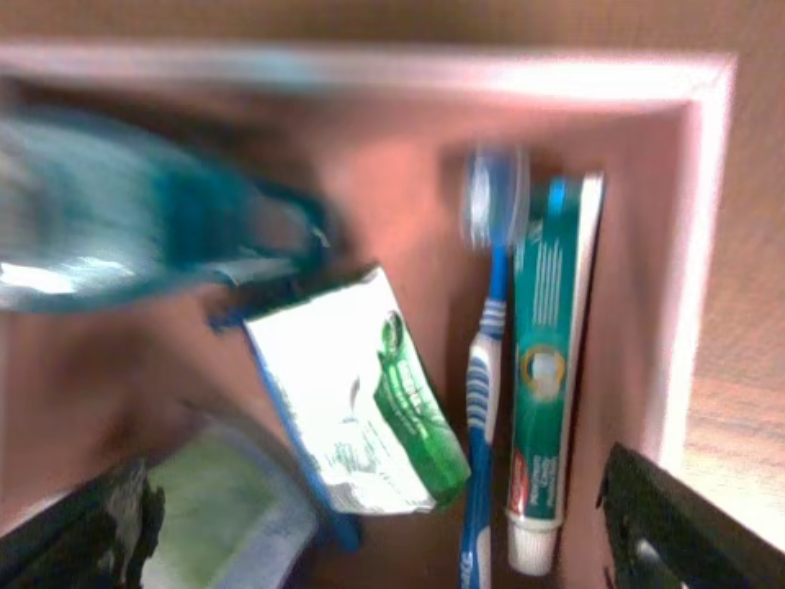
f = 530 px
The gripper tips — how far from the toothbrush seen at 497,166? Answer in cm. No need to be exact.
Around 14 cm to the toothbrush seen at 497,166.
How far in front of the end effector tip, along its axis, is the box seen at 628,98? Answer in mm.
Still 62 mm.
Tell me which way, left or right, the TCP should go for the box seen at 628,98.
Pretty sure it's right.
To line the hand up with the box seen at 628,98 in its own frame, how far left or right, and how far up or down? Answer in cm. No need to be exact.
It's 7 cm to the right and 6 cm up in the gripper's frame.
